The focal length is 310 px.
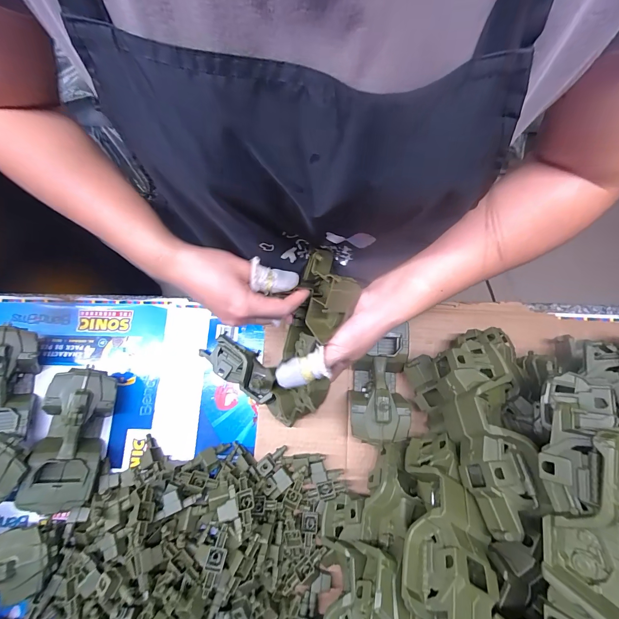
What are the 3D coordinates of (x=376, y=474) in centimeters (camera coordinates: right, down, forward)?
(8.5, 21.1, 39.7)

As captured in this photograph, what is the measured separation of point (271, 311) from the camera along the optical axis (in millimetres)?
283

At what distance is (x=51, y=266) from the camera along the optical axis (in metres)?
0.775

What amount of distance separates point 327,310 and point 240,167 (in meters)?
0.146

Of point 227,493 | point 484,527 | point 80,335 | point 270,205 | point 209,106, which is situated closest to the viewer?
point 209,106

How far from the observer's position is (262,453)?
451 mm

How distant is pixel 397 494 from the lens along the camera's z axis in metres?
0.357

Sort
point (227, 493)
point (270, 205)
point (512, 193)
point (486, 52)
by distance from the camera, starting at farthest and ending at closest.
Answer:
point (227, 493), point (512, 193), point (270, 205), point (486, 52)

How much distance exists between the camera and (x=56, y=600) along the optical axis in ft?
1.268

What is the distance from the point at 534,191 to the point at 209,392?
460 millimetres

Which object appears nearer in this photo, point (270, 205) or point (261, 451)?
point (270, 205)

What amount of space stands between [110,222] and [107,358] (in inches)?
12.20

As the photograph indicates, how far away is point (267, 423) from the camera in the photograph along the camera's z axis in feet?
1.502

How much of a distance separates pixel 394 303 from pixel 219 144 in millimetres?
191

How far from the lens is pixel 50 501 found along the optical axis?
0.390m

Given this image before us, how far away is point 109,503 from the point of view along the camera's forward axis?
1.315 ft

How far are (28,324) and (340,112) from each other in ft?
1.984

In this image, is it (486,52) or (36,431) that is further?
(36,431)

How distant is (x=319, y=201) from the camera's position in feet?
0.648

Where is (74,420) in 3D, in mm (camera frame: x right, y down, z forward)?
(-304, 144, 402)

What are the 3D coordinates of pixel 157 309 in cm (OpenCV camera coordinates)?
(-24.8, 0.1, 50.9)

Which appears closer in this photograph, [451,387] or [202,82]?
[202,82]

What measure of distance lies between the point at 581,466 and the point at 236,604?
1.268 feet
